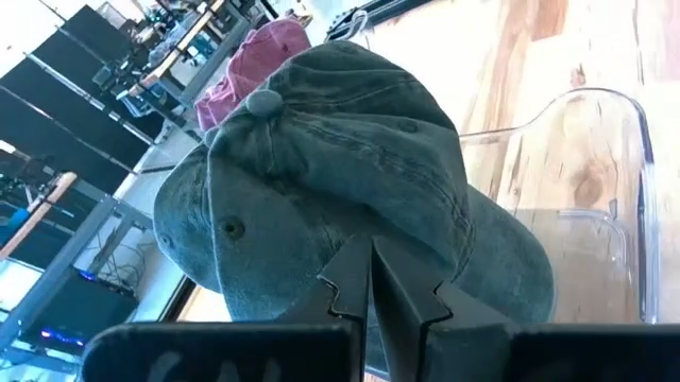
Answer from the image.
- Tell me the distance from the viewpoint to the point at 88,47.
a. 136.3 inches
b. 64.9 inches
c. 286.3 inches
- a.
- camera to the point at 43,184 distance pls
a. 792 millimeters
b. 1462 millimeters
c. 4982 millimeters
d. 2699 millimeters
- d.
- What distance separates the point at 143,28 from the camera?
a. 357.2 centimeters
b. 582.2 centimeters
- a.
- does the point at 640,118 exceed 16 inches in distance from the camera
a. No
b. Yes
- a.
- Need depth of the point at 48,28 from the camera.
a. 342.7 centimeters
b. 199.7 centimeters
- a.
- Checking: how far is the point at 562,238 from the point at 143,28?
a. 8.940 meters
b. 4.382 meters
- b.
